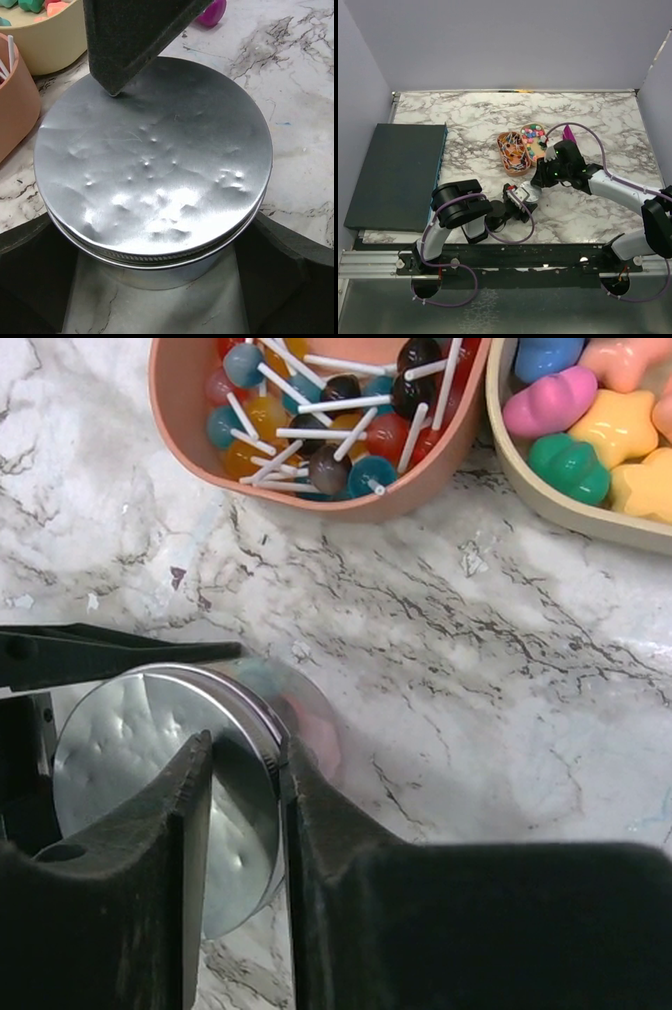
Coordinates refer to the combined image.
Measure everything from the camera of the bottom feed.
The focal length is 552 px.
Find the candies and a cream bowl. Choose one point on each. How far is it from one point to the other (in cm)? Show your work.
Candies: pixel (605, 422), depth ≈ 15.1 cm
Cream bowl: pixel (577, 514), depth ≈ 13.6 cm
Gap across the image ≈ 3.4 cm
Depth gap = 15.1 − 13.6 = 1.5 cm
Total distance = √(gap across the image² + depth gap²) = √(3.4² + 1.5²) = 3.7 cm
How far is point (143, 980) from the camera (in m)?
0.070
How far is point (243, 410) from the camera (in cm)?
18.8
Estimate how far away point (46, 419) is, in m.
0.247
